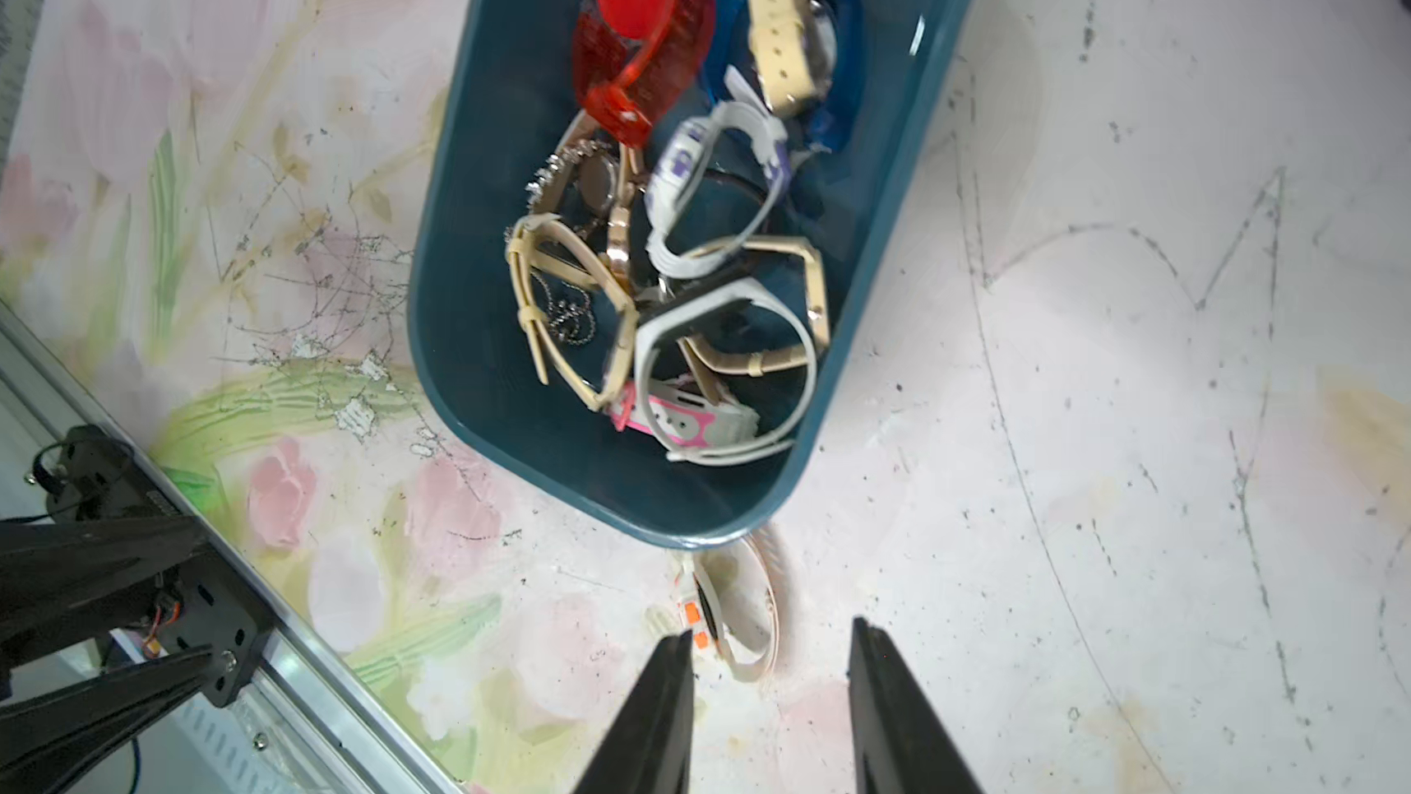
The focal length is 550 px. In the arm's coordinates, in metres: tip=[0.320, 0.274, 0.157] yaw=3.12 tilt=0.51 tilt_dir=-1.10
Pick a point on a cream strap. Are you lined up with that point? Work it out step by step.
Cream strap: at (659, 328)
Spot straight below the gripper: (852, 470)
Error right in the picture: about -0.063 m
Error up in the picture: about 0.055 m
Picture right, in the arm's axes = (cos(yaw), sin(yaw)) = (cos(3.12), sin(3.12)) = (-1.000, 0.022)
Picture up, in the arm's axes = (-sin(yaw), cos(yaw)) = (-0.022, -1.000)
Move = error right * picture right + error up * picture up = -0.063 * (-1.000, 0.022) + 0.055 * (-0.022, -1.000) = (0.062, -0.056) m
Goal = tip + move = (0.320, 0.274) + (0.062, -0.056) = (0.382, 0.218) m
Length of the move = sqrt(0.062^2 + (-0.056)^2) = 0.084 m
Lined up (within 0.02 m)? 0.084 >= 0.02, so no
